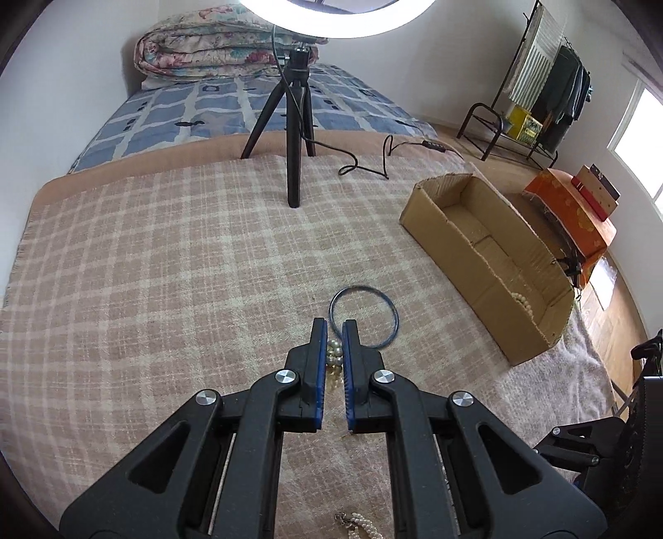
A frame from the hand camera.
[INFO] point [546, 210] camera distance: 48.0 inches
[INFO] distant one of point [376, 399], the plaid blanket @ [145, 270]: the plaid blanket @ [145, 270]
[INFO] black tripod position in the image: [295, 137]
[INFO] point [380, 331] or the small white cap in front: small white cap not visible
